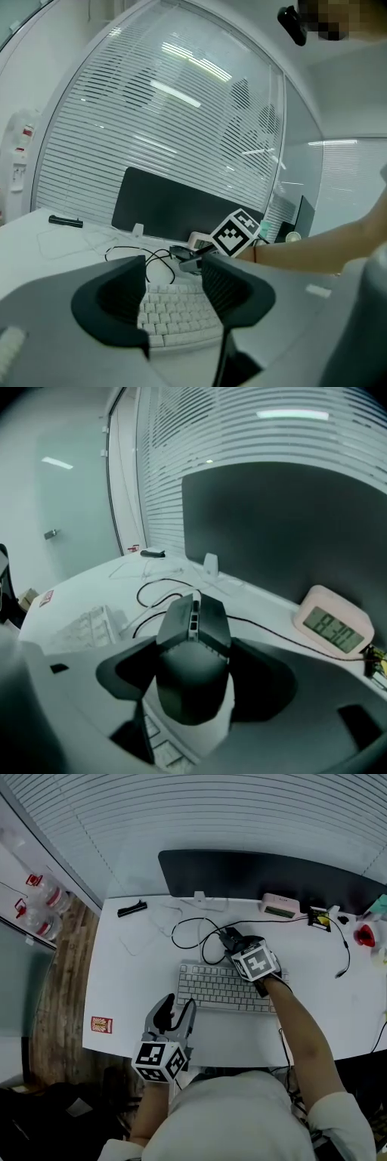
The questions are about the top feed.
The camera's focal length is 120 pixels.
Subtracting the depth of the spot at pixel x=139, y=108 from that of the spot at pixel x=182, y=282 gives -0.139 m.
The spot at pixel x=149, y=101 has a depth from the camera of 0.440 m.
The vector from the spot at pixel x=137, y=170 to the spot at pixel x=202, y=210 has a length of 0.315 m.
